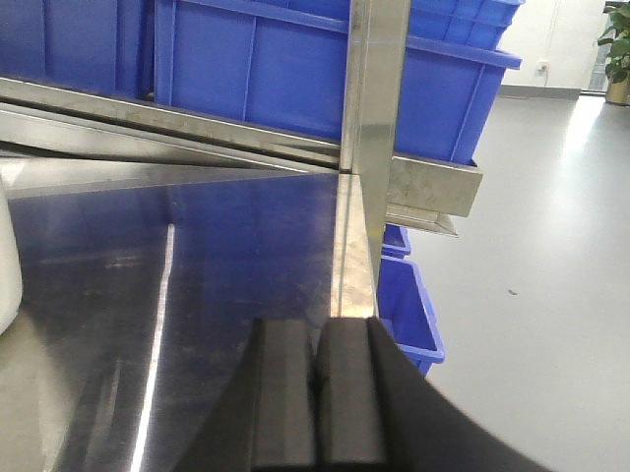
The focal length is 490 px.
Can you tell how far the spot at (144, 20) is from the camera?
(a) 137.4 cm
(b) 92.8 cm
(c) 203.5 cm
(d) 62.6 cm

d

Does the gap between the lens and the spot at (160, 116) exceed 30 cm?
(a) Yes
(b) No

a

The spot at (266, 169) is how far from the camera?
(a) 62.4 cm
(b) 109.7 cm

a

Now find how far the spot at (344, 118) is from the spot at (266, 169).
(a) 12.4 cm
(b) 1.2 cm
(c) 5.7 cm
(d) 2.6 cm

a

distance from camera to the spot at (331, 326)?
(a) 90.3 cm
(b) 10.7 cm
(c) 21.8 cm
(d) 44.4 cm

b

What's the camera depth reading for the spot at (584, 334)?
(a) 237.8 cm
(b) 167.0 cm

b

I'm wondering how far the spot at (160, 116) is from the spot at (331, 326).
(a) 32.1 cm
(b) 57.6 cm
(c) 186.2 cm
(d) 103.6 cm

b

